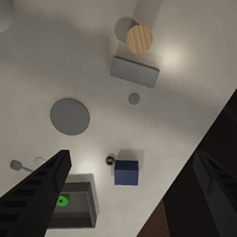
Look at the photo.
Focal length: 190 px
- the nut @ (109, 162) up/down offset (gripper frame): Down 0.22m
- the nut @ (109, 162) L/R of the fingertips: Left
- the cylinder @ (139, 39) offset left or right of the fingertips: Right 0.01m
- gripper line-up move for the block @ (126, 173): Left 0.01m, down 0.22m
